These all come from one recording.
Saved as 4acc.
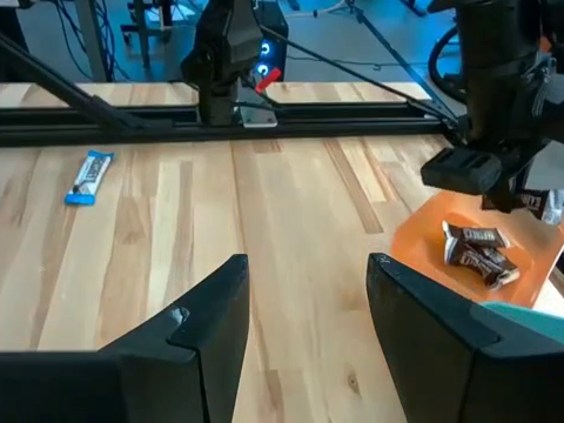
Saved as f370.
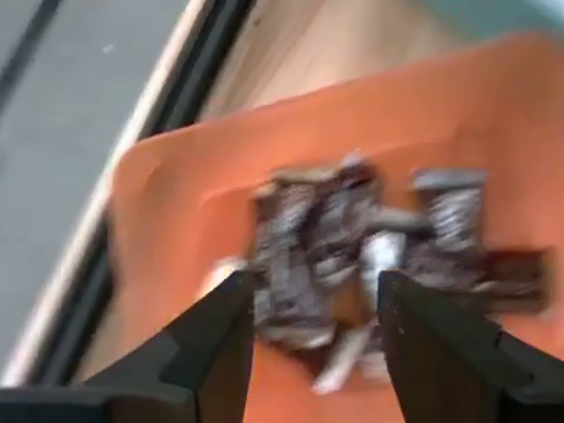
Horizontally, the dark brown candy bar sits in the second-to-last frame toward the right.
